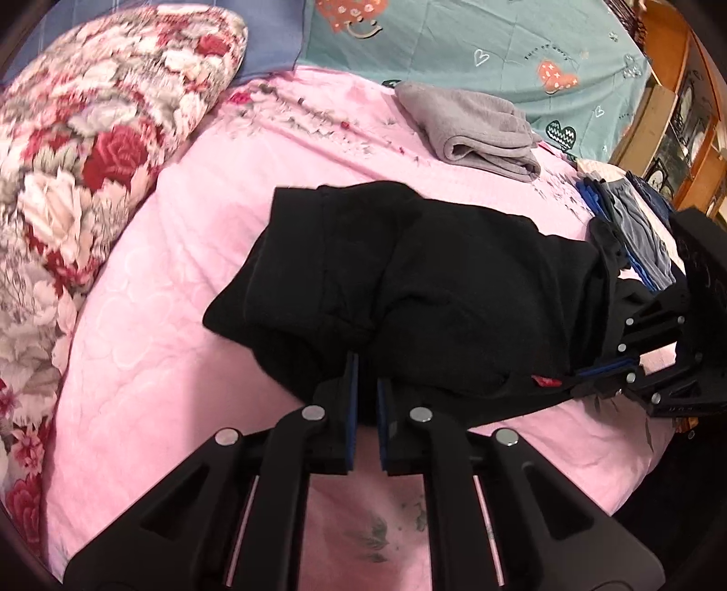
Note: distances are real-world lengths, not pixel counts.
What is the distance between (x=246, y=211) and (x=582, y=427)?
319 millimetres

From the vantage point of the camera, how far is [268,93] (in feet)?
1.221

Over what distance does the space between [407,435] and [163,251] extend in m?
0.201

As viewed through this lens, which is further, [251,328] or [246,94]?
[246,94]

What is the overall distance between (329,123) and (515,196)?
30.1 cm

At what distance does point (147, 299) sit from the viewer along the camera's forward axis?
145 millimetres

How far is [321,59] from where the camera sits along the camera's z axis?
47.6 cm

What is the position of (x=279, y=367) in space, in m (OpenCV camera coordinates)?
(-0.043, 0.040, 0.136)

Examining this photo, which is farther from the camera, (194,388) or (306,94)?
(306,94)

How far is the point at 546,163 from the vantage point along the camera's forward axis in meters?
0.549

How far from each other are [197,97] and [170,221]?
191mm

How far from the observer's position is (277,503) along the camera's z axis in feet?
0.146

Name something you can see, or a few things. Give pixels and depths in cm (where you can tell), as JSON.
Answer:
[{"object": "folded towel", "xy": [477, 127], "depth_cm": 34.4}, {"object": "pants", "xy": [409, 282]}, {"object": "bedsheet", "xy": [150, 345], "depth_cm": 12.8}, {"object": "teal cover", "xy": [500, 41]}, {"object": "quilt", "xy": [82, 136]}]

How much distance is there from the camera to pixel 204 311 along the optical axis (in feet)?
0.498

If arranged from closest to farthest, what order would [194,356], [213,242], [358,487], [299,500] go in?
[299,500] → [358,487] → [194,356] → [213,242]

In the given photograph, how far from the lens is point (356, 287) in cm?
13.2

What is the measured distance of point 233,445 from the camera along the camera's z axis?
61 mm

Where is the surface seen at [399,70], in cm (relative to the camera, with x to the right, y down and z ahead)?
(8.4, -51.0, 50.1)
